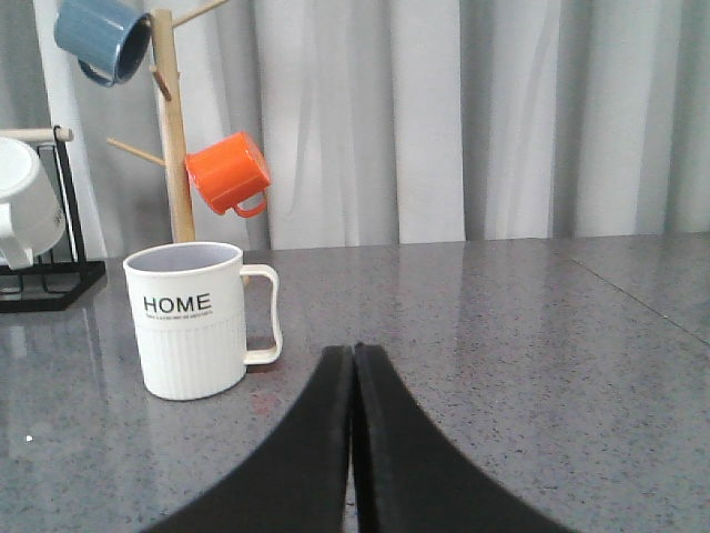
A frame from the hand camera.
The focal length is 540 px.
the cup at column 185, row 289 left/right of gripper: Left.
forward reach from the jaw tips to the cup at column 185, row 289: 23.8cm.
